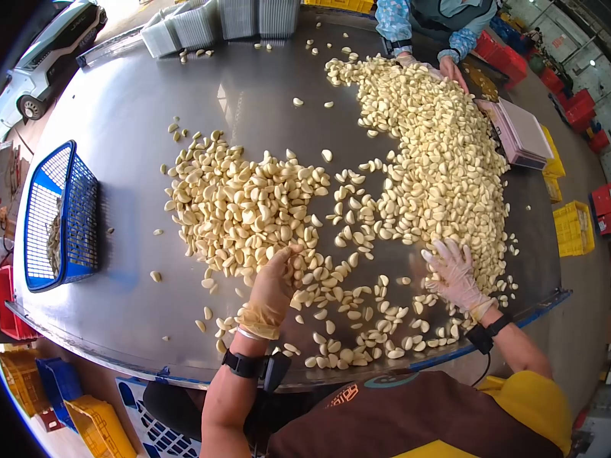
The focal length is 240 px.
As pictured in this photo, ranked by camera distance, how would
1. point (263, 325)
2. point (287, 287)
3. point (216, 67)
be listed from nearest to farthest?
1. point (263, 325)
2. point (287, 287)
3. point (216, 67)

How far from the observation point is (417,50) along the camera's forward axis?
43.53 inches

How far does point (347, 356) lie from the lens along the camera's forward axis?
41.6 centimetres

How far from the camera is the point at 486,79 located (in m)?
0.761

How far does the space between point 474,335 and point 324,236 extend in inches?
15.84

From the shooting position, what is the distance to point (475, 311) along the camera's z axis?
37.2 cm

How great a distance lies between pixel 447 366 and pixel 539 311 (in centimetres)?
101.1

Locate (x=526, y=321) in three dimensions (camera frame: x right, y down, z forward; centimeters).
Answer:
(66.5, 28.8, 43.1)

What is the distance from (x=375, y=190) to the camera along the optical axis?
53.4cm

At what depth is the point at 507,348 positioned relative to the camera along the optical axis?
278mm

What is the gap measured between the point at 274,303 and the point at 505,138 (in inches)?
36.08

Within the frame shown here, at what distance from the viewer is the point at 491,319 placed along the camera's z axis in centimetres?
33.5

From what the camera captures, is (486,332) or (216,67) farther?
(216,67)

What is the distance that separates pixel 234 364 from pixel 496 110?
109.0 cm

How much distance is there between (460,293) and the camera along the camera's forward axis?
0.406 m

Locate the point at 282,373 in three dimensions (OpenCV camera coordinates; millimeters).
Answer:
(-43, 231, 325)

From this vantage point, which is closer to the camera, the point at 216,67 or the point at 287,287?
the point at 287,287

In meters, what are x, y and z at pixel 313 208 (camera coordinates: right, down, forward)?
(0.017, -0.043, 0.494)

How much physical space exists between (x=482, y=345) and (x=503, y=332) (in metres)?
0.062

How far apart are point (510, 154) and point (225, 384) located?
1031 mm

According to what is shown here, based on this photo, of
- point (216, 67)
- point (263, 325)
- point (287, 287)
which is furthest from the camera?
point (216, 67)

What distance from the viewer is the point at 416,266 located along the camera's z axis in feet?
1.765
